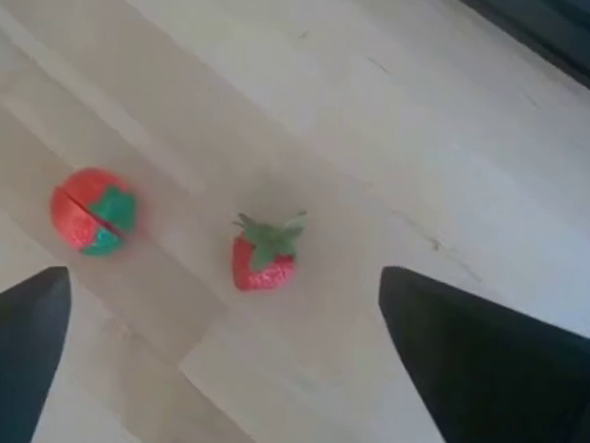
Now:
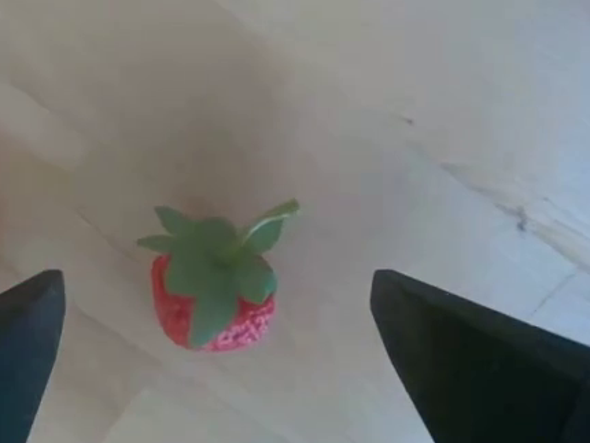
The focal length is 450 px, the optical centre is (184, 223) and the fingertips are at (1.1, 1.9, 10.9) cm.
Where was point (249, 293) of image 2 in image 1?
[281, 251]
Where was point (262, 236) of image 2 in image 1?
[290, 228]
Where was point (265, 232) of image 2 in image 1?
[291, 226]
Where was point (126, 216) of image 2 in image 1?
[218, 219]
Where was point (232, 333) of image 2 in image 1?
[270, 273]
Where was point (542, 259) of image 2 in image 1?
[449, 268]
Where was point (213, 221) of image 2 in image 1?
[266, 225]
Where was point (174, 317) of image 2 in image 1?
[242, 263]
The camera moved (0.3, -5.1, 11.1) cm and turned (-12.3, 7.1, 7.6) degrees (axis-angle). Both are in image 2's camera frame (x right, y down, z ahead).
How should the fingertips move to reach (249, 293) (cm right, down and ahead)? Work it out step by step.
Match in image 1: (281, 251)
Lens distortion: small
Without the rotation = (281, 251) rotated by (12.3, -7.1, -7.6) degrees = (221, 145)
Shift in y = 145 - 293 = -148 px
Pixels from centre = 145 - 223 = -78 px
Depth = (focal length * move down - pixels from centre * move ahead) / shift = (450 * (-5.1) - (-78) * 11.1) / (-148) = (-2295 - (-865.8)) / (-148) = -1429.2 / (-148) = 9.7 cm
Right of the camera = (x - centre x) * depth / focal length = (249 - 184) * 9.7 / 450 = 1.4 cm
Down from the camera = (y - centre y) * depth / focal length = (293 - 223) * 9.7 / 450 = 1.5 cm
From the fingertips = (right, down, depth) - fingertips = (1.4, 1.5, 9.7) - (1.1, 1.9, 10.9) = (0.3, -0.4, -1.2) cm
Between the fingers? yes
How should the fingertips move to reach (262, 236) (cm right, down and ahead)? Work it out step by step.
Match in image 1: (290, 228)
Lens distortion: small
Without the rotation = (290, 228) rotated by (12.3, -7.1, -7.6) degrees = (228, 121)
Shift in y = 121 - 236 = -115 px
Pixels from centre = 121 - 223 = -102 px
Depth = (focal length * move down - pixels from centre * move ahead) / shift = (450 * (-5.1) - (-102) * 11.1) / (-115) = (-2295 - (-1132.2)) / (-115) = -1162.8 / (-115) = 10.1 cm
Right of the camera = (x - centre x) * depth / focal length = (262 - 184) * 10.1 / 450 = 1.8 cm
Down from the camera = (y - centre y) * depth / focal length = (236 - 223) * 10.1 / 450 = 0.3 cm
From the fingertips = (right, down, depth) - fingertips = (1.8, 0.3, 10.1) - (1.1, 1.9, 10.9) = (0.7, -1.6, -0.8) cm
Between the fingers? maybe
